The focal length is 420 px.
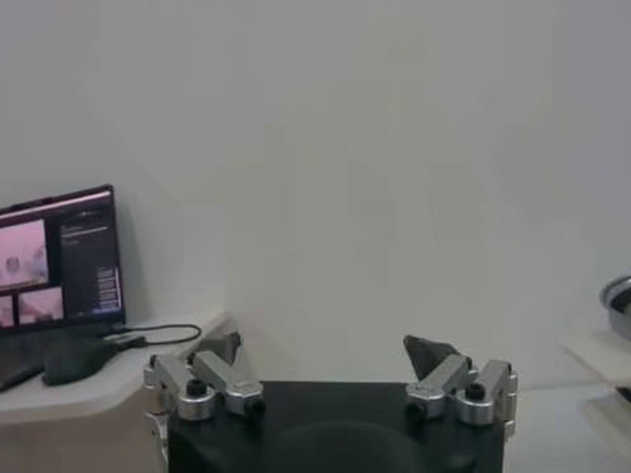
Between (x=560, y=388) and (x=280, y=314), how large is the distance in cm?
46.2

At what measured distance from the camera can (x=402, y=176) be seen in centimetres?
69.4

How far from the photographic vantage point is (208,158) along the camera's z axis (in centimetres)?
74.7

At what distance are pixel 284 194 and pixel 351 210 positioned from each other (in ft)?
0.39

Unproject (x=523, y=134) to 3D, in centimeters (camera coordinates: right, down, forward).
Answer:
(32.3, -15.8, 66.0)

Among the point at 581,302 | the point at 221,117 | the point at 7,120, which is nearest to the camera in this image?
the point at 581,302

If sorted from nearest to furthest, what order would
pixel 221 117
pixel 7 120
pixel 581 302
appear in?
1. pixel 581 302
2. pixel 221 117
3. pixel 7 120

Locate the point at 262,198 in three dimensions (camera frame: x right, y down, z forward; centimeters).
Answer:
(-9.2, -6.6, 73.5)

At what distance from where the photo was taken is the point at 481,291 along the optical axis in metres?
0.68

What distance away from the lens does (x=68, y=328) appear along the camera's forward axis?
741 millimetres

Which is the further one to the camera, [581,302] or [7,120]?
[7,120]

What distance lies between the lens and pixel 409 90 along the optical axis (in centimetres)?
68.5

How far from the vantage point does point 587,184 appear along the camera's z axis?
648 millimetres

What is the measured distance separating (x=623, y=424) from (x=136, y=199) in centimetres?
75.6

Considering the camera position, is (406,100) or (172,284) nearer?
(406,100)

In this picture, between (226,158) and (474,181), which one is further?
(226,158)

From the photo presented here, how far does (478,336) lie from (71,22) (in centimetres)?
91.5

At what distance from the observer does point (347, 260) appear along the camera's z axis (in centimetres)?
71.7

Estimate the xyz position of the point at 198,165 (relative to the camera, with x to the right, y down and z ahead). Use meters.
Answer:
(-0.209, -0.127, 0.751)

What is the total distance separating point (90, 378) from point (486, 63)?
71.1 centimetres

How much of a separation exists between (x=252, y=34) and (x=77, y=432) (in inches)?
33.00

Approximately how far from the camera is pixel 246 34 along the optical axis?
72.3 cm

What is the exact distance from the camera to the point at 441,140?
2.234ft
